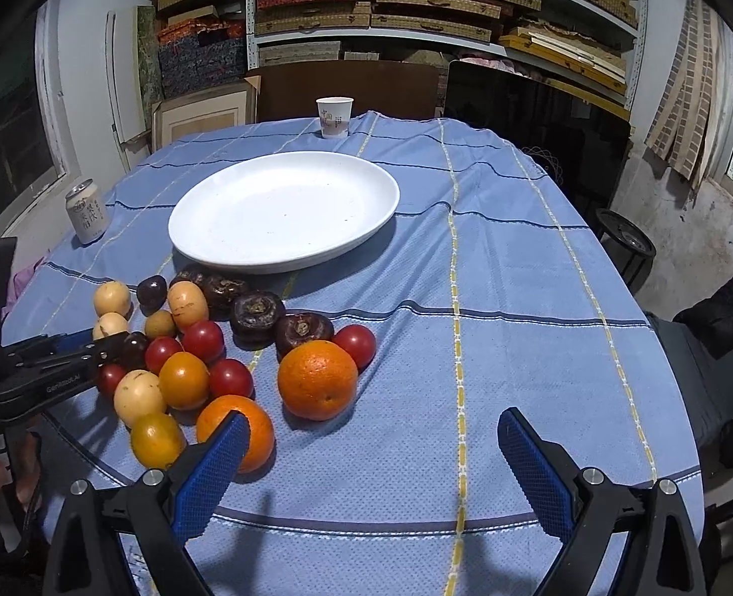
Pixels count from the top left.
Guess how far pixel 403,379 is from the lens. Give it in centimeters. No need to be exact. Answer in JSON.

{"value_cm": 20}

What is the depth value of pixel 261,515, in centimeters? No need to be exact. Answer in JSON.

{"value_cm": 13}

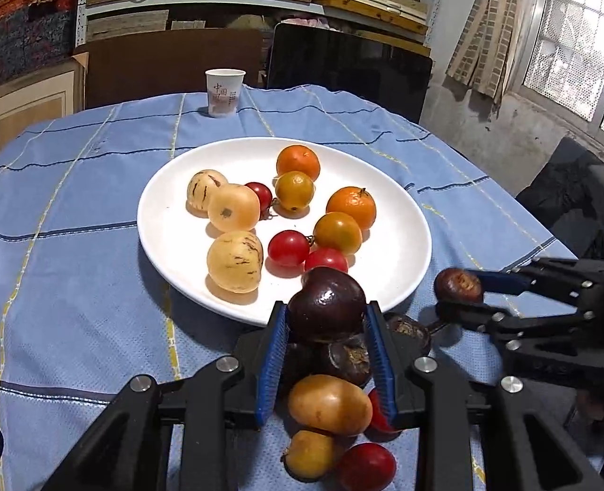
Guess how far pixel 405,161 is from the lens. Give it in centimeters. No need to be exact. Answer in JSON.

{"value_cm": 44}

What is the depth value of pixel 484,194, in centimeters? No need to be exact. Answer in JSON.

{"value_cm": 40}

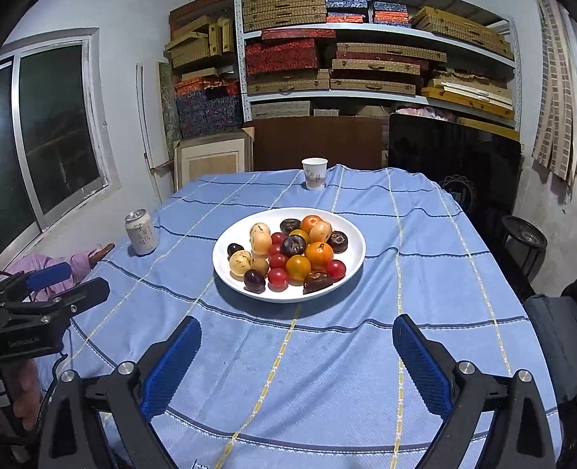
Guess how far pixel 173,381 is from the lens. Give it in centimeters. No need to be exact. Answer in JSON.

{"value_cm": 7}

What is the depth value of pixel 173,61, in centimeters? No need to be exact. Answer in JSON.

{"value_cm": 135}

